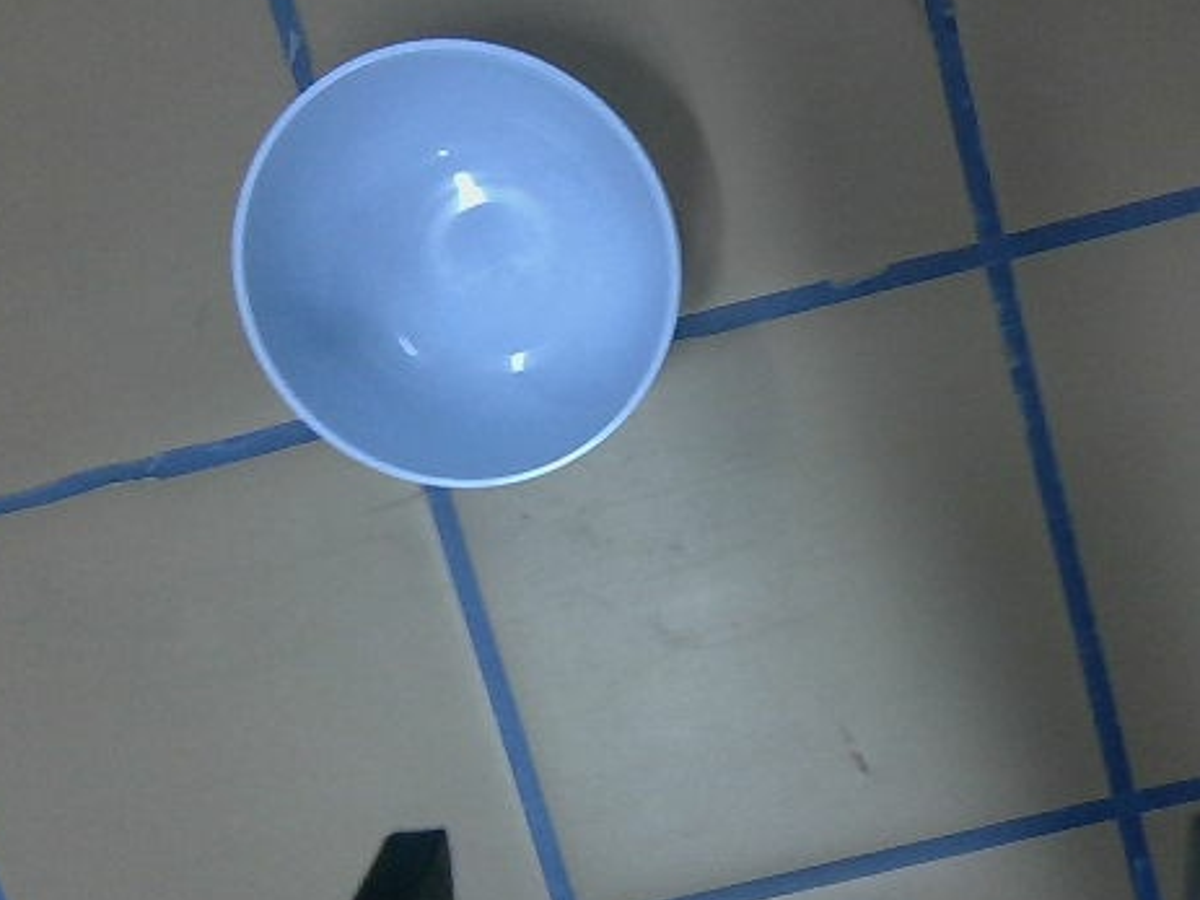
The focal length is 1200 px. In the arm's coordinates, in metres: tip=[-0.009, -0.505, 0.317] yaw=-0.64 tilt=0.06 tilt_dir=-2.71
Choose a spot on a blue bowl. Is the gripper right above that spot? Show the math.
Blue bowl: at (460, 252)
Where the gripper would land: (770, 439)
Offset right in the image ≈ -0.120 m
Offset up in the image ≈ 0.074 m
Image right, in the arm's axes = (cos(yaw), sin(yaw)) = (cos(-0.64), sin(-0.64)) = (0.802, -0.597)
Image up, in the arm's axes = (-sin(yaw), cos(yaw)) = (0.597, 0.802)
Move = offset right * image right + offset up * image up = -0.120 * (0.802, -0.597) + 0.074 * (0.597, 0.802) = (-0.052, 0.131) m
Goal = tip + move = (-0.009, -0.505) + (-0.052, 0.131) = (-0.061, -0.374) m
Length of the move = sqrt((-0.052)^2 + 0.131^2) = 0.141 m
Lined up (within 0.02 m)? 0.141 >= 0.02, so no
